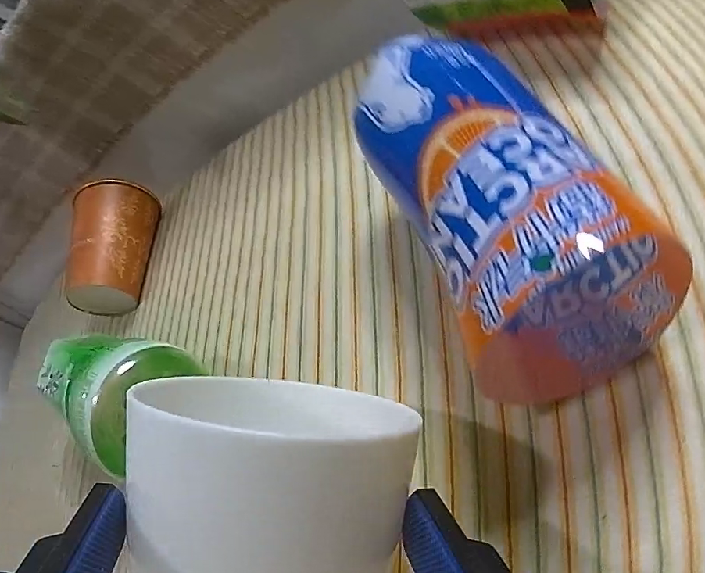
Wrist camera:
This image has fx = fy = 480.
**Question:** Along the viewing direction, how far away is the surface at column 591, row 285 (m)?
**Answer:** Its depth is about 0.087 metres.

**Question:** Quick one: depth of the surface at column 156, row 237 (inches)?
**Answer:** It's roughly 13.2 inches from the lens.

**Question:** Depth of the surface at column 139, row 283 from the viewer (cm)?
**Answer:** That's 30.4 centimetres.

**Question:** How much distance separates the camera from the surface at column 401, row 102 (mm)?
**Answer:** 136 millimetres from the camera.

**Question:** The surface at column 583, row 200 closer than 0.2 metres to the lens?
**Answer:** Yes

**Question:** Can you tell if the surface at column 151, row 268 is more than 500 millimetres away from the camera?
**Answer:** No

